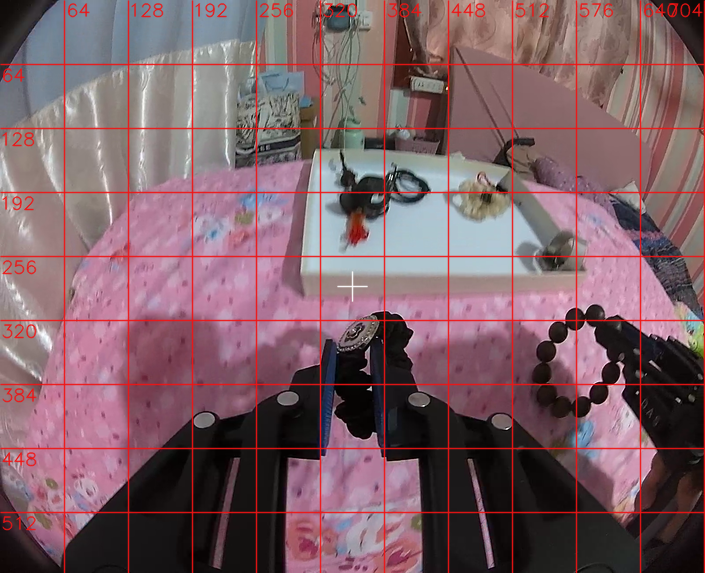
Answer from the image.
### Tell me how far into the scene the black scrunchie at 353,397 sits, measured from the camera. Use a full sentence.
The black scrunchie at 353,397 appears at a camera distance of 10.7cm.

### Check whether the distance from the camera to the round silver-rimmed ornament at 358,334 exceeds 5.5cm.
yes

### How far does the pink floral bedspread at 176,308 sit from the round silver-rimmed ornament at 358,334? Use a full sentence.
The actual distance between the round silver-rimmed ornament at 358,334 and the pink floral bedspread at 176,308 is close to 18.2cm.

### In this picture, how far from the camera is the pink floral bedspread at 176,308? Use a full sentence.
Looking through the camera, the pink floral bedspread at 176,308 is about 20.8cm away.

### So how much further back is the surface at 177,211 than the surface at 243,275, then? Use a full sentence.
From the viewpoint, the surface at 177,211 is farther than the surface at 243,275 by approximately 6.5cm.

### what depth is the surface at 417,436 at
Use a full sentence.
The distance from the camera to the surface at 417,436 is 6.5cm.

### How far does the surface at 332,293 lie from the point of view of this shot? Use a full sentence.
The surface at 332,293 appears at a camera distance of 23.0cm.

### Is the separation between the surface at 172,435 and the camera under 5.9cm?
no

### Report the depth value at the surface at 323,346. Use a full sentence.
The depth at the surface at 323,346 is 20.7cm.

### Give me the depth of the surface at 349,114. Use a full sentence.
The surface at 349,114 is at a depth of 101.3cm.

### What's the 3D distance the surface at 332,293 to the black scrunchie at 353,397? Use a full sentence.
Going straight from the surface at 332,293 to the black scrunchie at 353,397 covers 13.0cm.

